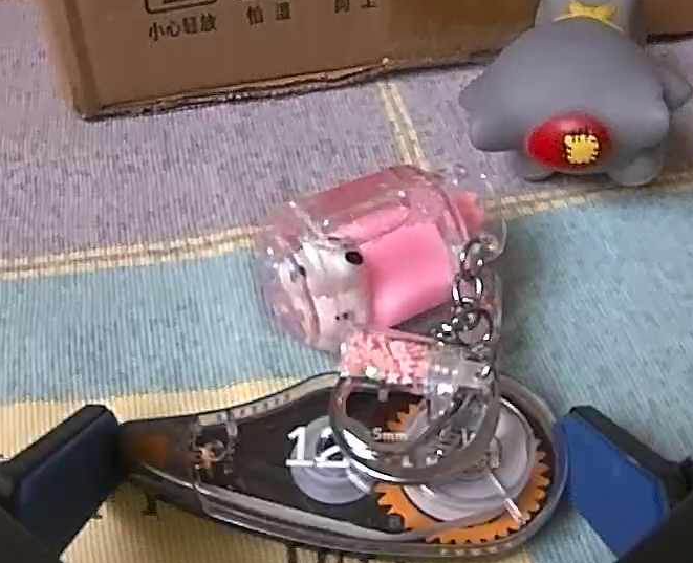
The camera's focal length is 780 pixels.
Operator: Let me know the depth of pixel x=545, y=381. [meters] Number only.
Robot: 0.172
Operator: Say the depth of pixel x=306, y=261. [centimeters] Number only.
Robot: 15.7
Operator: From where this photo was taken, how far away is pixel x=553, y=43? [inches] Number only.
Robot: 7.5
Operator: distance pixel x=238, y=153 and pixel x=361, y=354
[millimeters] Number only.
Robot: 94
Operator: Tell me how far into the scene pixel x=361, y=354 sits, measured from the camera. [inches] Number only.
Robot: 5.7
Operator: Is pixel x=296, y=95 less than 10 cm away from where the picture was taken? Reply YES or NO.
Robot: NO
